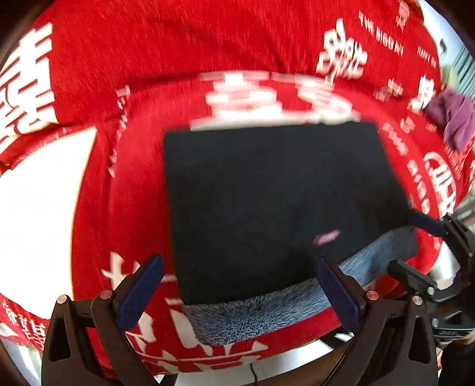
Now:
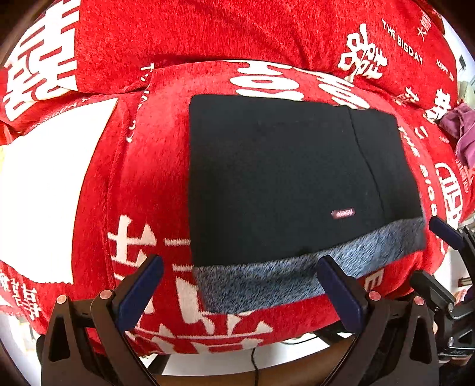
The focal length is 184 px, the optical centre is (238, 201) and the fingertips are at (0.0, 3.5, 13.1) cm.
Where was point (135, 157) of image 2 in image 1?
[119, 192]
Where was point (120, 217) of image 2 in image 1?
[111, 255]
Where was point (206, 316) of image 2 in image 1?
[202, 343]
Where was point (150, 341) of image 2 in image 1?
[156, 364]
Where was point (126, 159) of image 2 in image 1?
[110, 194]
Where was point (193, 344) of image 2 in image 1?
[196, 365]
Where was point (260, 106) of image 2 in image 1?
[234, 136]
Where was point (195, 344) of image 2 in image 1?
[197, 364]
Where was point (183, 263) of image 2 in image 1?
[175, 297]
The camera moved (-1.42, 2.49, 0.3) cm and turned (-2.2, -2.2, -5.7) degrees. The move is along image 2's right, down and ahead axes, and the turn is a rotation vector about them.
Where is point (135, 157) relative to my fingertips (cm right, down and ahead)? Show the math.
Match in image 1: (119, 192)
Lens distortion: too large to triangulate
Depth ≈ 22.4 cm
Right of the camera ≈ -14.5 cm
Down from the camera ≈ -6.3 cm
Offset = (right, down, depth) - fingertips = (-14.5, -6.3, 22.4) - (0.0, 3.5, 13.1) = (-14.5, -9.8, 9.3) cm
Between the fingers? no
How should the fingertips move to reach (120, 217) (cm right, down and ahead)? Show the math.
Match in image 1: (111, 255)
Lens distortion: too large to triangulate
Depth ≈ 18.5 cm
Right of the camera ≈ -13.9 cm
Down from the camera ≈ 1.9 cm
Offset = (right, down, depth) - fingertips = (-13.9, 1.9, 18.5) - (0.0, 3.5, 13.1) = (-13.9, -1.6, 5.4) cm
Between the fingers? no
